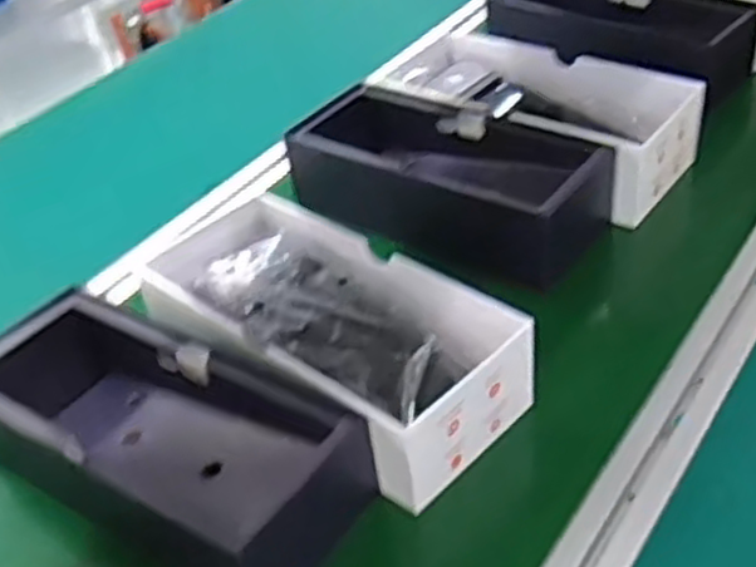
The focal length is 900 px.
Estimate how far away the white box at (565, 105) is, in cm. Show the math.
Opposite edges: (369, 82), (696, 156)
Real size ≈ 29.7 cm
Size in pixels = √((696 − 369)² + (156 − 82)²) = 335 px
Distance from the camera = focal length × real size / size in pixels = 900 × 29.7 / 335 = 79.8 cm
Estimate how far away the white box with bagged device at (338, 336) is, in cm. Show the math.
Opposite edges: (211, 222), (497, 440)
Real size ≈ 24.2 cm
Size in pixels = √((497 − 211)² + (440 − 222)²) = 360 px
Distance from the camera = focal length × real size / size in pixels = 900 × 24.2 / 360 = 60.5 cm
